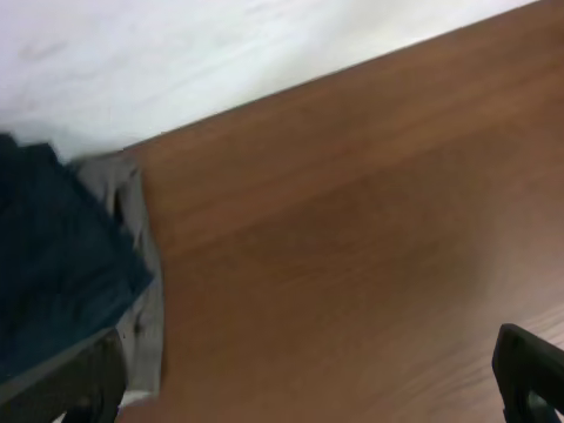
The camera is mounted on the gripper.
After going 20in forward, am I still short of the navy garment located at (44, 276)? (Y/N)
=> N.
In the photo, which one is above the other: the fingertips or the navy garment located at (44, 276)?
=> The navy garment located at (44, 276).
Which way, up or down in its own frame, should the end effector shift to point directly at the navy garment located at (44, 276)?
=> Down.
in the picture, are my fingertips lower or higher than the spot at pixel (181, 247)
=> Lower.
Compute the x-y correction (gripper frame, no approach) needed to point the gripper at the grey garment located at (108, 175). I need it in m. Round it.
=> Left: 0.22m, down: 0.07m.
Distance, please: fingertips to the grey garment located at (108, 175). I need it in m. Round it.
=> 0.39m.
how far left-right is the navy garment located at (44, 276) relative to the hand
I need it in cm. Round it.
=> Left: 25cm.
